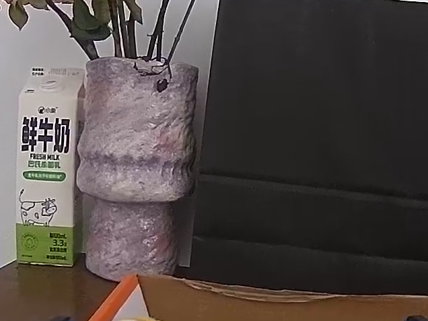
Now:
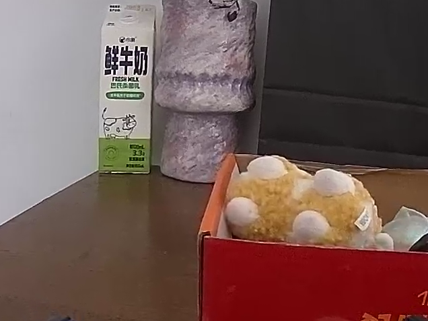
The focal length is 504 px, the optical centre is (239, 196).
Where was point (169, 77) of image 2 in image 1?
[89, 157]
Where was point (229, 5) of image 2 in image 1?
[159, 72]
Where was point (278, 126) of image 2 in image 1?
[216, 221]
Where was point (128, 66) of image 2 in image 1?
[47, 141]
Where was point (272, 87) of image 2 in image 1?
[210, 172]
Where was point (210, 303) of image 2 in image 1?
out of view
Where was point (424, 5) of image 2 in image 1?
[401, 69]
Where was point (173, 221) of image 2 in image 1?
out of view
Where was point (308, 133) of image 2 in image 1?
[252, 230]
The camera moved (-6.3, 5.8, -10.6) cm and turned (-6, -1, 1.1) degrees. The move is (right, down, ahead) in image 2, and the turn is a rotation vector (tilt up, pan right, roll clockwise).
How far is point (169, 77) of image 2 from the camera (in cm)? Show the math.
In image 1: (89, 157)
Lens distortion: too large to triangulate
Estimated depth ≈ 62.0 cm
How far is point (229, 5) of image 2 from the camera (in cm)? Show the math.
In image 1: (159, 72)
Lens distortion: too large to triangulate
Estimated depth ≈ 58.3 cm
